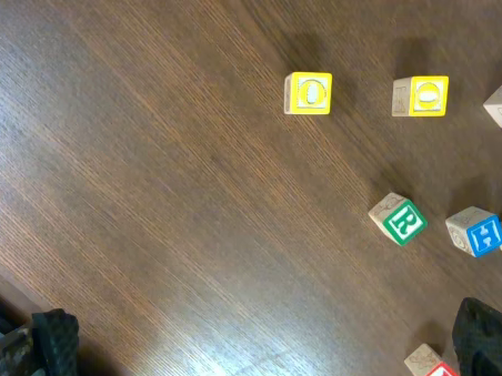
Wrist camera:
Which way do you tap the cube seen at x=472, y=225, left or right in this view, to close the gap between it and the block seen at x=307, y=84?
Left.
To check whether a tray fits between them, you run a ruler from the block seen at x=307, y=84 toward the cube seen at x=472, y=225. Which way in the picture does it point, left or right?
Right.
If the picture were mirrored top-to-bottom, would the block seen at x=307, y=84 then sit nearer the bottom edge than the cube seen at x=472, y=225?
Yes.
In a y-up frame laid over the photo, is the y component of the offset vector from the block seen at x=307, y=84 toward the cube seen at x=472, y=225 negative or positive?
Negative.
